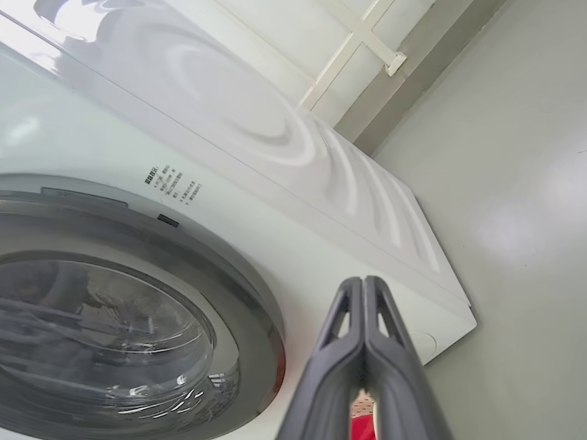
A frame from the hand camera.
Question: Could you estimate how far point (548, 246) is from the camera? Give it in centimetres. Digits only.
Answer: 55.0

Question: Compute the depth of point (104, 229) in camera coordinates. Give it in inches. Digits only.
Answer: 15.7

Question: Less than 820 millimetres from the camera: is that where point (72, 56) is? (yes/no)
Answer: Yes

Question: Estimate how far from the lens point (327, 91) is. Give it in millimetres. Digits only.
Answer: 1422

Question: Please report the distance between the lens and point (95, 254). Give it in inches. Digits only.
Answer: 16.8

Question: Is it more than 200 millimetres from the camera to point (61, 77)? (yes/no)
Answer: Yes

